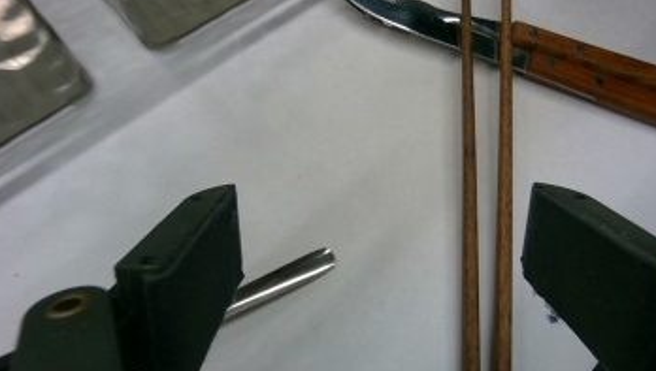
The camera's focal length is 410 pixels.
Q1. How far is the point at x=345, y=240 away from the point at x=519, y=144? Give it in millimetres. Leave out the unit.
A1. 100

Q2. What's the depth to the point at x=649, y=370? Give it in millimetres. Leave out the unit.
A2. 66

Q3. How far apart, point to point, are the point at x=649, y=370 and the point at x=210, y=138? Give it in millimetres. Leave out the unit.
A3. 174

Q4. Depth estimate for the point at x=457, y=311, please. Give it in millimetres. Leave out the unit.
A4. 166

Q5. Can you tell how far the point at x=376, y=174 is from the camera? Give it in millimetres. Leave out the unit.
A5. 188

